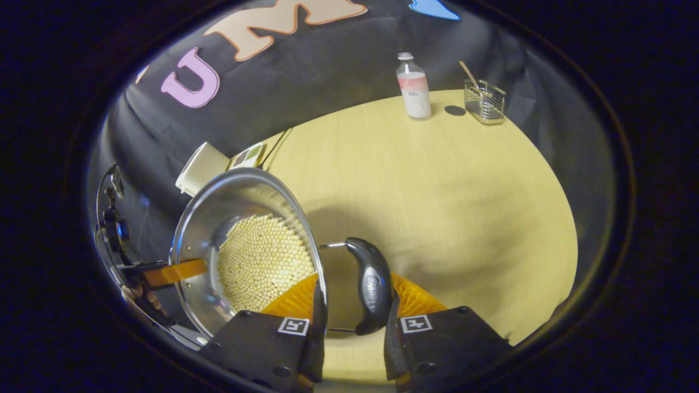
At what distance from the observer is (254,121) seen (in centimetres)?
48.5

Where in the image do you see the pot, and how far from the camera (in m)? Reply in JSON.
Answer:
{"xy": [218, 202], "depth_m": 0.191}

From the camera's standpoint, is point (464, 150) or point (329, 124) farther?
point (329, 124)

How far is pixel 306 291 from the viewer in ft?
0.337

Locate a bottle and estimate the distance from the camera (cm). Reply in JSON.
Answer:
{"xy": [413, 87], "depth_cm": 26.8}

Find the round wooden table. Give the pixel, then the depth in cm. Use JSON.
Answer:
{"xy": [437, 191], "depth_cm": 25.3}

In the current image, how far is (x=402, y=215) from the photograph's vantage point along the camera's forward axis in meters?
0.257

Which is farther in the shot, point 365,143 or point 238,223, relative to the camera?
point 365,143

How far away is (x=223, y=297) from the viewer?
17.8 cm

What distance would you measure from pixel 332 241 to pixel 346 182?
13.0 cm

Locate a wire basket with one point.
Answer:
(484,101)

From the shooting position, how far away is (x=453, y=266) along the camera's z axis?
0.618 feet

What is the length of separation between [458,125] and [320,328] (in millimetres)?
442

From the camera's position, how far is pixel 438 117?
338 mm

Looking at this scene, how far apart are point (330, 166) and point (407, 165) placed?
167 mm

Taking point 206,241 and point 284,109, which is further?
point 284,109

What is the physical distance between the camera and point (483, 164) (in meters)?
0.240

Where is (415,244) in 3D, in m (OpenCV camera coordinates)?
(0.092, 0.070, 0.226)

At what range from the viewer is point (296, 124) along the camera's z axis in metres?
0.543

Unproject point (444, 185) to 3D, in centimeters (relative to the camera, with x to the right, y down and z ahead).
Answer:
(15.3, -2.9, 25.4)

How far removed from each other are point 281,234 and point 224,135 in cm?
59.5
